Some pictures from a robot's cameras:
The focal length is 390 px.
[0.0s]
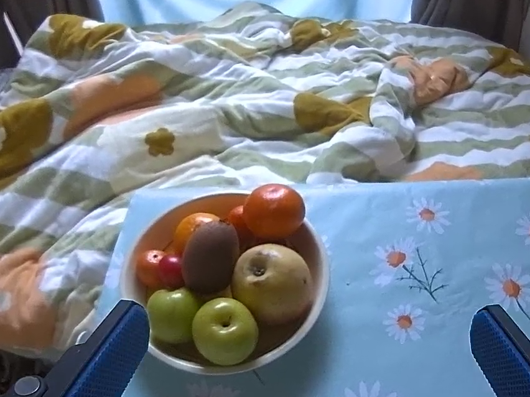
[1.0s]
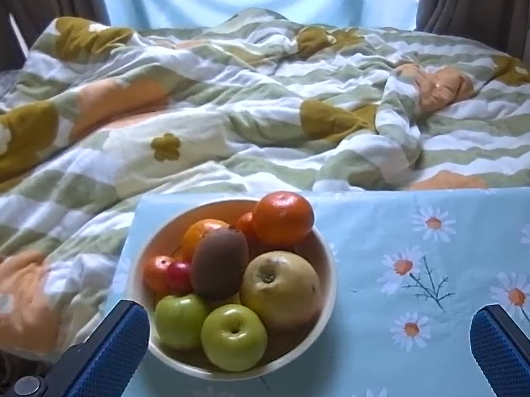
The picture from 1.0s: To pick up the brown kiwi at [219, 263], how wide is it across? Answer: 4.6 cm.
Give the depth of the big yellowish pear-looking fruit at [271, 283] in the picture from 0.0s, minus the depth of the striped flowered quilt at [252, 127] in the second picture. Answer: -52.3 cm.
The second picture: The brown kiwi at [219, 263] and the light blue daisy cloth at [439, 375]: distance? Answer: 22.3 cm.
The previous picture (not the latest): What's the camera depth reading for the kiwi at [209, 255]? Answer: 31.4 cm.
